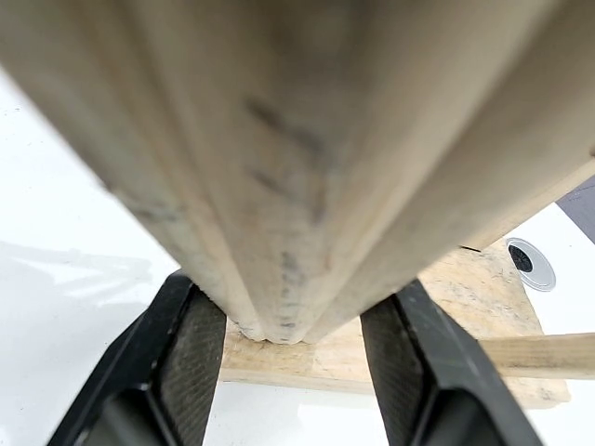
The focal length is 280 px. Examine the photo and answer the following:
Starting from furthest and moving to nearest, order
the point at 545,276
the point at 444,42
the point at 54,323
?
the point at 545,276 → the point at 54,323 → the point at 444,42

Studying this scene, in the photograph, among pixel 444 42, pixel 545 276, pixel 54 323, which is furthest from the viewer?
pixel 545 276

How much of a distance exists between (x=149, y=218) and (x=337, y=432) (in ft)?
0.441

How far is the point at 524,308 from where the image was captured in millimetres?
193

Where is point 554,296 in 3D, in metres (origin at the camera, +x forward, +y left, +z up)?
(0.223, -0.206, -0.045)

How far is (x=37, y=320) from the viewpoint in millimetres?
132

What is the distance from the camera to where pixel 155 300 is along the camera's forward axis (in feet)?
0.216

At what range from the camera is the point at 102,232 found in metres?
0.159

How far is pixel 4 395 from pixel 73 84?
0.153m

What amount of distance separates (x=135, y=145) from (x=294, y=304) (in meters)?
0.046

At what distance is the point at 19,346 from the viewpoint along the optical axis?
0.125 metres

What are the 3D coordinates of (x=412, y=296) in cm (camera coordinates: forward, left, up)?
(6.6, -2.7, -1.3)

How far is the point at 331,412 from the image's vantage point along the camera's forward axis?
0.136 m

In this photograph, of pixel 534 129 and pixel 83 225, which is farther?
pixel 83 225

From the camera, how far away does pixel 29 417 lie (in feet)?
0.371

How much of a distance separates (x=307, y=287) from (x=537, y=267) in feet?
0.879

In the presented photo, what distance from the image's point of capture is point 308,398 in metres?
0.137

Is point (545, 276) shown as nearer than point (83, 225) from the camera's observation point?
No

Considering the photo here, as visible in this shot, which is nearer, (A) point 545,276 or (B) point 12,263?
(B) point 12,263

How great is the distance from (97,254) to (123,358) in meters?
0.122

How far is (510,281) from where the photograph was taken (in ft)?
0.686

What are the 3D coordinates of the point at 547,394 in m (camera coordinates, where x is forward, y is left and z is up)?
(0.162, -0.147, -0.090)

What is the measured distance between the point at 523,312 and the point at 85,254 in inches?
10.69
